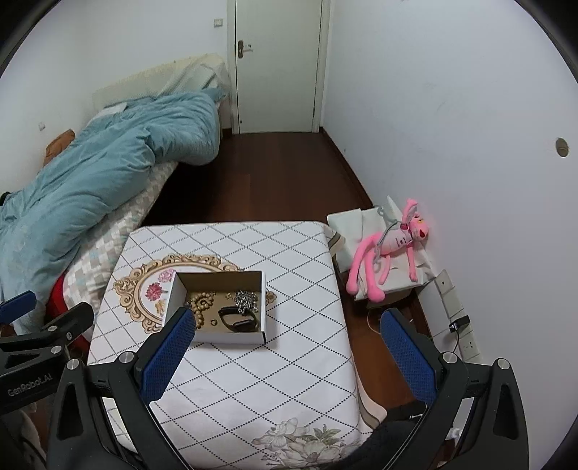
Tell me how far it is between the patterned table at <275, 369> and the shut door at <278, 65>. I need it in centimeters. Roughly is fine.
I get 231 cm.

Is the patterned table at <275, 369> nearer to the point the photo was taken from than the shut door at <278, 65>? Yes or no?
yes

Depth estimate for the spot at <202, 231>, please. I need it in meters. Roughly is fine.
Depth: 0.57 m.

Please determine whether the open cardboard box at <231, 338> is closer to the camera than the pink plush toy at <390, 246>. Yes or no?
yes

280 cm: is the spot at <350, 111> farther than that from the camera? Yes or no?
no

